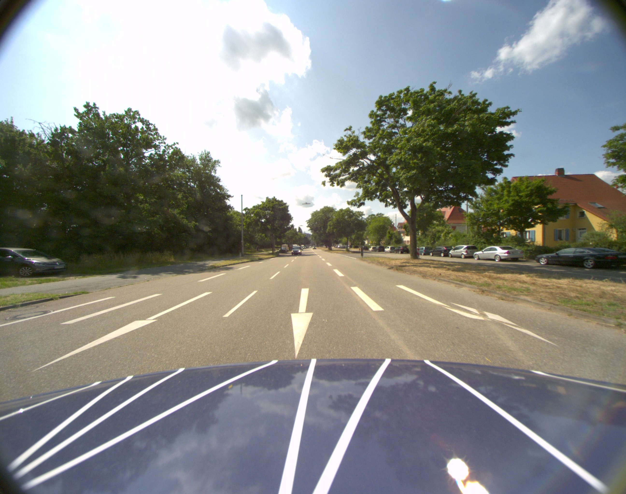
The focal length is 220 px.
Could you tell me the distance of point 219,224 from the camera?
35.9 metres

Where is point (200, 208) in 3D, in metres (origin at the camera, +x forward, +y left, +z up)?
(35.80, 18.57, 6.63)

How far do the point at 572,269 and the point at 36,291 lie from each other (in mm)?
27992

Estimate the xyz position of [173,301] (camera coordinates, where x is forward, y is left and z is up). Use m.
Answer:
(7.31, 4.67, -1.73)

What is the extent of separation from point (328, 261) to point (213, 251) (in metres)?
24.1

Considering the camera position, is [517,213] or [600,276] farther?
[517,213]

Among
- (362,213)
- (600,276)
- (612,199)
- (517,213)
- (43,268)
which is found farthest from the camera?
(362,213)

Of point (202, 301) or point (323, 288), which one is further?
point (323, 288)

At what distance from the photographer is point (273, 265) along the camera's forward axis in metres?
20.6

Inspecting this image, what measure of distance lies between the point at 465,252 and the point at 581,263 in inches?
444

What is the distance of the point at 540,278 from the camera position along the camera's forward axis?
838 centimetres

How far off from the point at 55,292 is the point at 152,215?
1630 cm

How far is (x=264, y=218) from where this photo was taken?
40467mm

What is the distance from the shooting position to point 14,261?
472 inches

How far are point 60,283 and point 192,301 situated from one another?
31.6 ft

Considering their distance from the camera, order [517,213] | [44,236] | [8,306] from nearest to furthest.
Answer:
[8,306]
[44,236]
[517,213]

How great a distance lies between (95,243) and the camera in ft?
60.2

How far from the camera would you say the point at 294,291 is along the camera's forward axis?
27.0 feet

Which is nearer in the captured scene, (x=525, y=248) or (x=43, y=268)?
(x=43, y=268)

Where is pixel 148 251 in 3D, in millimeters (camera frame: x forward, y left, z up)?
(25458, 19180, -206)

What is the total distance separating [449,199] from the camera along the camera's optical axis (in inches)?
482

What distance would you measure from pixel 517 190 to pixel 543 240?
1187 cm

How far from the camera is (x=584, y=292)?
5.95 metres
